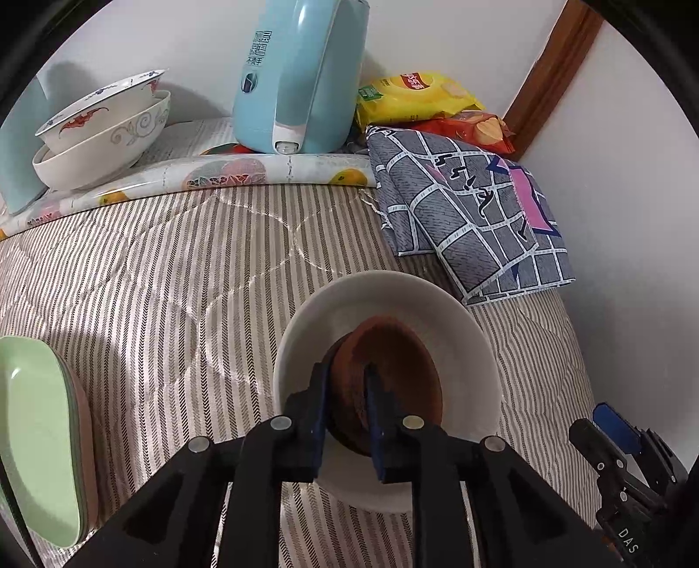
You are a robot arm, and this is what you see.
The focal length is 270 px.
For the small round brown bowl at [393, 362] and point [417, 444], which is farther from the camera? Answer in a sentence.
That's the small round brown bowl at [393, 362].

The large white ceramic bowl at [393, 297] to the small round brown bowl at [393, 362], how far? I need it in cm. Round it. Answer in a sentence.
The distance is about 4 centimeters.

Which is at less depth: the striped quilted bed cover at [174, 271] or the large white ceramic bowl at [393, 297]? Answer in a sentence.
The nearer one is the large white ceramic bowl.

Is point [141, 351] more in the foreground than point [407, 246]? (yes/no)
Yes.

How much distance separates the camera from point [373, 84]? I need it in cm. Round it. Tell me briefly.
28 centimeters.

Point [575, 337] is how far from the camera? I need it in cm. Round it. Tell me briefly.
Close to 27 centimeters.

